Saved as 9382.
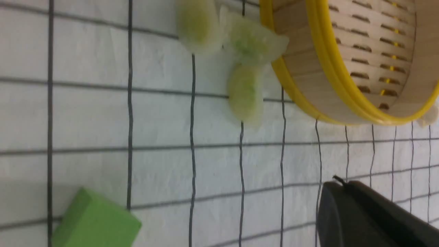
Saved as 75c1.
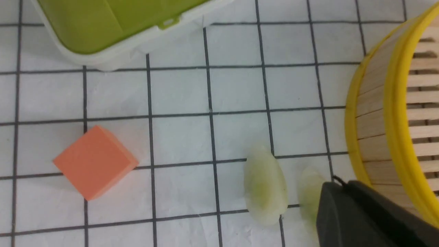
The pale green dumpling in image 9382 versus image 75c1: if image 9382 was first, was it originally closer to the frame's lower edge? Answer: No
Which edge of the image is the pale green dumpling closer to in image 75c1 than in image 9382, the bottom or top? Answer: Bottom
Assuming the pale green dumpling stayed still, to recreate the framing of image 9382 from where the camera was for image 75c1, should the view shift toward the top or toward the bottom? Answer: Toward the bottom
